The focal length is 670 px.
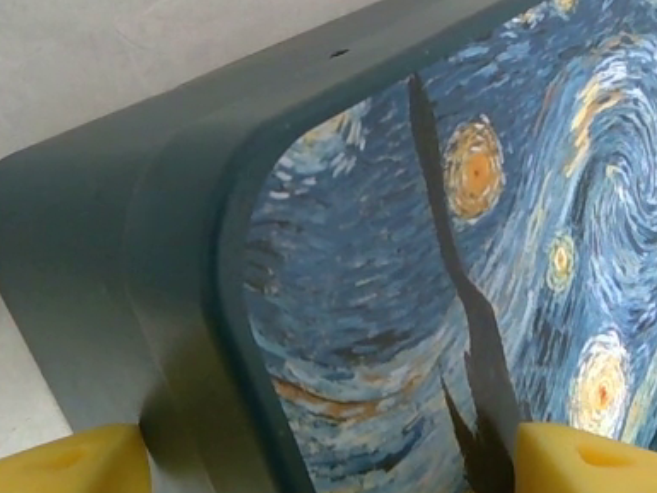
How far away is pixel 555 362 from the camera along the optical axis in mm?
102

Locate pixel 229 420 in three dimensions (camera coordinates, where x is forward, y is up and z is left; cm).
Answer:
(6.6, -1.7, 1.0)

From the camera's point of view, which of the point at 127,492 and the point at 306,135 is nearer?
the point at 306,135

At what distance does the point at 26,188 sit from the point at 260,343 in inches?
2.06

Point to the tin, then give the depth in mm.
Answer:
(350, 307), 70 mm

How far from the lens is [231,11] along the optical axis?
0.146m

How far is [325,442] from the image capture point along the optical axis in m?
0.068

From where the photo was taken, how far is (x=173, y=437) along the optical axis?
0.081 metres

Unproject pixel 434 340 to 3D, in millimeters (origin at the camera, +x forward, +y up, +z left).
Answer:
(80, -11, -12)

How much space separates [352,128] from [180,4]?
3.36 inches

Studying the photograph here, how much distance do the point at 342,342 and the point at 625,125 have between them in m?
0.074

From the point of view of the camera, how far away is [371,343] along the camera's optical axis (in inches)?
2.84

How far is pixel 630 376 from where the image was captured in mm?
123

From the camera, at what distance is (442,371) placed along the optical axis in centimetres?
8.1

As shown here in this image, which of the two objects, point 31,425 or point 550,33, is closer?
point 550,33

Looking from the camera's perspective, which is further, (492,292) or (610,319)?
(610,319)

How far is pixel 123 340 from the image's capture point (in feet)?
0.256

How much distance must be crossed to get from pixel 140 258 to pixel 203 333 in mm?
11
